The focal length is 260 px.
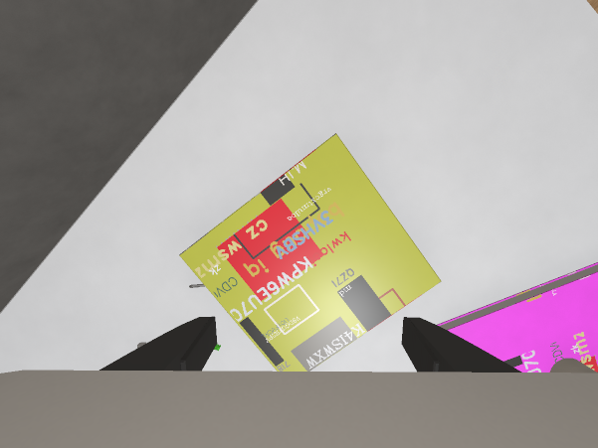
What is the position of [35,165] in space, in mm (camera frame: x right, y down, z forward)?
(-363, -81, 379)

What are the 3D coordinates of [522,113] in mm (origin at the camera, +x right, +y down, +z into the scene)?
(190, -93, 220)

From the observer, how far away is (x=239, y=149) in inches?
9.16

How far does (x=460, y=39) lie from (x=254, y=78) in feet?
0.56

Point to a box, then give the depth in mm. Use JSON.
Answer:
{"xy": [311, 261], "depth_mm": 214}

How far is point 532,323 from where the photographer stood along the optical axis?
0.23 m

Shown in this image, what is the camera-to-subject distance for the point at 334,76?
0.729ft

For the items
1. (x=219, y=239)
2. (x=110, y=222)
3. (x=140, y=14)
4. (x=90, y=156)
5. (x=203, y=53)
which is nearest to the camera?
(x=219, y=239)

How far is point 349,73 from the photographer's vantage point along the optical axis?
221 millimetres

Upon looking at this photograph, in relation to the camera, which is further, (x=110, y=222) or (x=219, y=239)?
(x=110, y=222)

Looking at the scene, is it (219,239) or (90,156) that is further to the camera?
(90,156)

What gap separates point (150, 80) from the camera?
0.43 m

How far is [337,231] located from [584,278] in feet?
0.73

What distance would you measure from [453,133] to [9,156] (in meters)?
0.50

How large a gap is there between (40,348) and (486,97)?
1.540ft

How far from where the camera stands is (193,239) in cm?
24.4

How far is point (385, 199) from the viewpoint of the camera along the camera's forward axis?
233 mm

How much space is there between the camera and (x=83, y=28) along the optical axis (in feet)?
0.98

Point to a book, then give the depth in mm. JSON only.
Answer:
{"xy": [555, 322], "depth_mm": 228}
